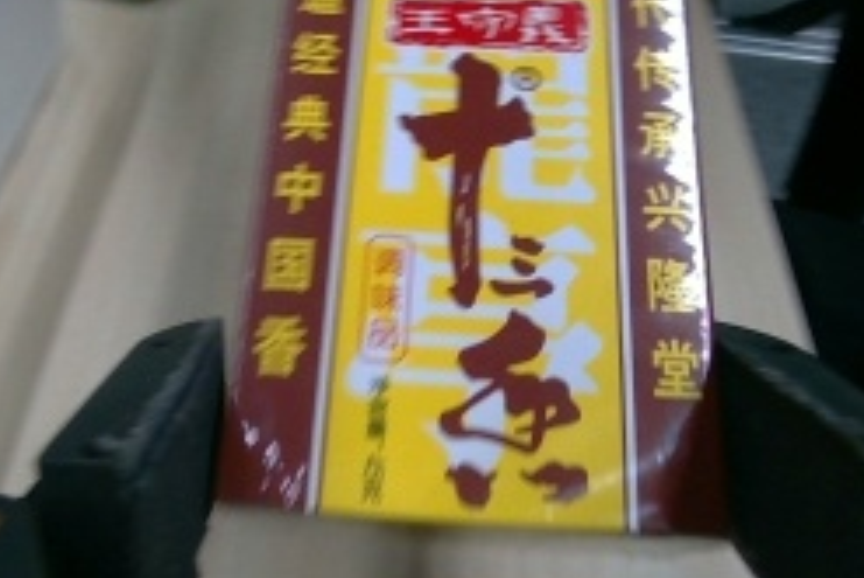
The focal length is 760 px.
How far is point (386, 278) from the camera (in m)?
0.088
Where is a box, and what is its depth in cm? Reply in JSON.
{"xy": [470, 373], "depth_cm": 8.4}
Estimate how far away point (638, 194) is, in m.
0.091
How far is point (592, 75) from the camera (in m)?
0.097
